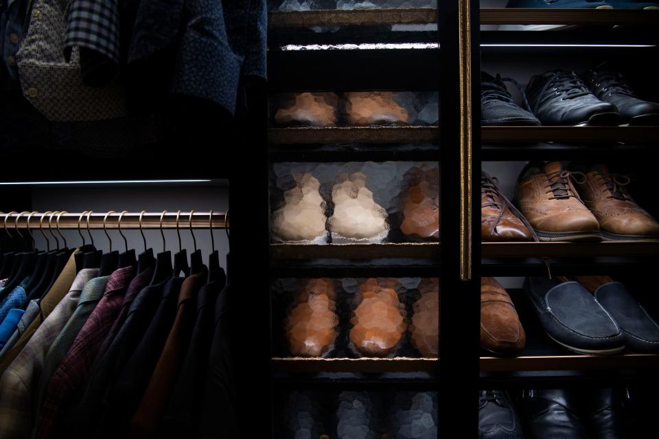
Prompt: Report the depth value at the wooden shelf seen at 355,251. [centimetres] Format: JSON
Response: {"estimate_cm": 72.7}

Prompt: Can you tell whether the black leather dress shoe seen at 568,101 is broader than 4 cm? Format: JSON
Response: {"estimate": true}

